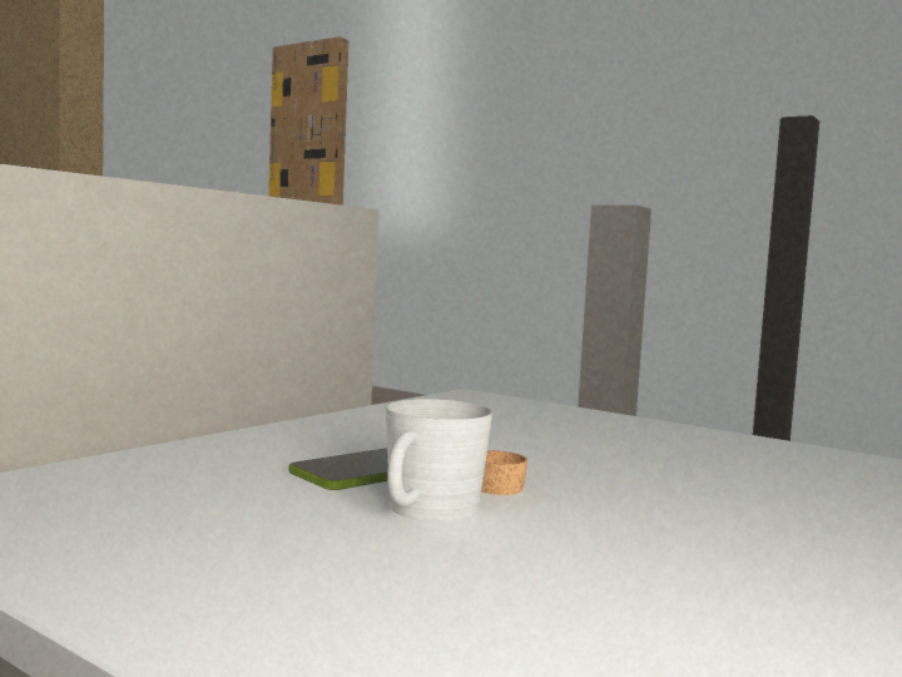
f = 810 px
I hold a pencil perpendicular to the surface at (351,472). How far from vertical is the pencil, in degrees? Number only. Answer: 1
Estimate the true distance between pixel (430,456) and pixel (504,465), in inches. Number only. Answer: 4.0
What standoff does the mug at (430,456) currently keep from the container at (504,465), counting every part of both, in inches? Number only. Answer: 0.8
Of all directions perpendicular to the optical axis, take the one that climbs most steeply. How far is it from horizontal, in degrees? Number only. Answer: 84
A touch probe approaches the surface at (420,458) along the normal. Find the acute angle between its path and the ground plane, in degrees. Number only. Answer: 5
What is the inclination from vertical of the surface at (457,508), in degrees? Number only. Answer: 5
